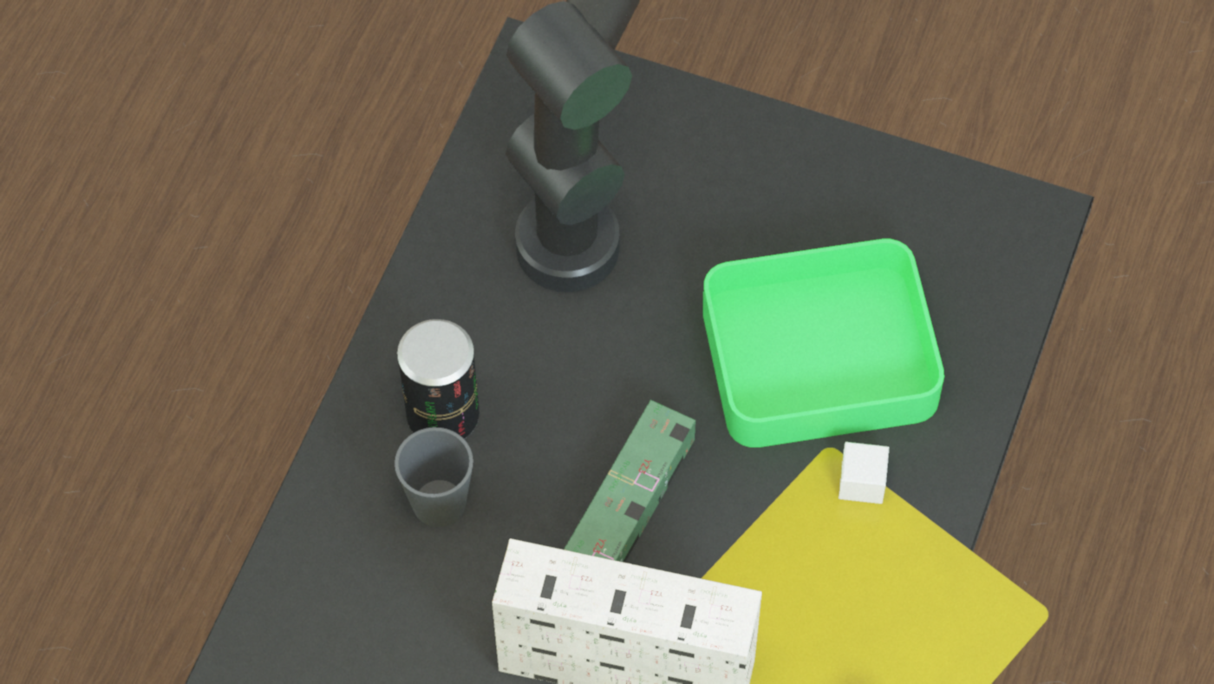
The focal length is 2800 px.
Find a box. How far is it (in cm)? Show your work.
Pixel: (634, 484)
Opposite edges: (608, 473), (658, 501)
Size in pixels = sqrt((658 - 608)^2 + (501 - 473)^2) = 57 px
Real size: about 5.1 cm
Depth = focal length * real size / size in pixels = 2800 * 5.1 / 57 = 250.5 cm
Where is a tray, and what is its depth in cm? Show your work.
Pixel: (821, 343)
Opposite edges: (712, 359), (931, 325)
Size in pixels = sqrt((931 - 712)^2 + (359 - 325)^2) = 222 px
Real size: about 20.5 cm
Depth = focal length * real size / size in pixels = 2800 * 20.5 / 222 = 258.6 cm
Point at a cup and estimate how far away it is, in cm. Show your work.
Pixel: (435, 474)
Opposite edges: (433, 428), (433, 526)
Size in pixels = 526 - 428 = 98 px
Real size: about 8.8 cm
Depth = focal length * real size / size in pixels = 2800 * 8.8 / 98 = 251.4 cm
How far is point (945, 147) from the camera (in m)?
3.527
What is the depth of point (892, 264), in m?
2.598
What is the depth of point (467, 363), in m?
2.426
